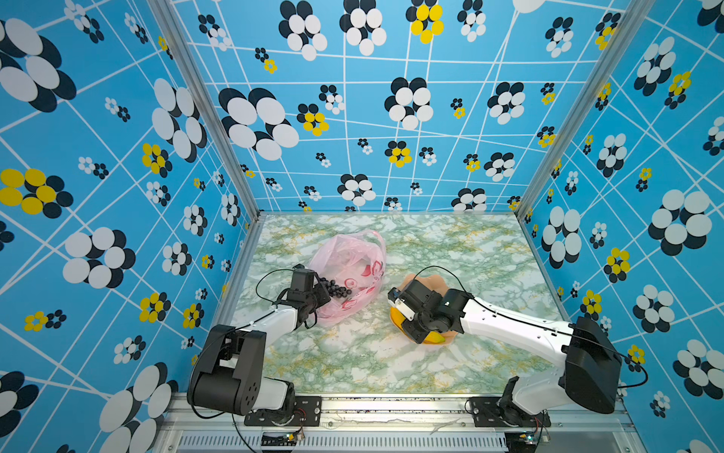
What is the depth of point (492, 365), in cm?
83.0
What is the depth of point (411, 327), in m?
0.723
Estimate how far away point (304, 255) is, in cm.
108.8
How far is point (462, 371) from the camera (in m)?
0.821
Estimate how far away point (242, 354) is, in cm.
44.9
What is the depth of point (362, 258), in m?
1.057
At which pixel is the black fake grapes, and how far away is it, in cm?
(334, 290), 95.1 cm
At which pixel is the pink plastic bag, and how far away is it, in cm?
(356, 261), 105.1 cm
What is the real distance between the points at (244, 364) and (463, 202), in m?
1.060
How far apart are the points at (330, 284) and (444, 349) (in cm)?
42.2
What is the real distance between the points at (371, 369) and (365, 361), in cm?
3.0
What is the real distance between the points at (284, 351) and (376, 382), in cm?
29.6
